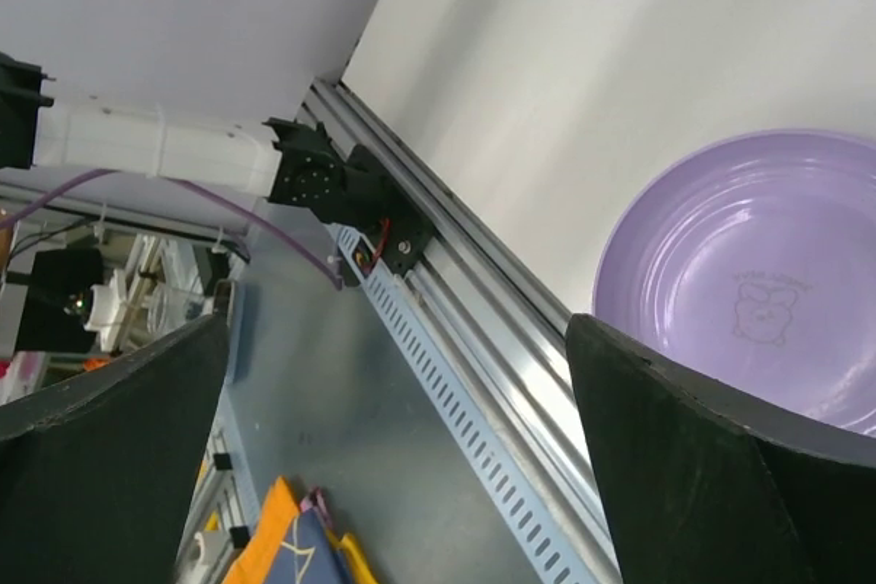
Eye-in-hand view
distance from fingertips to the plate at (760, 283) (inches) ... 10.8
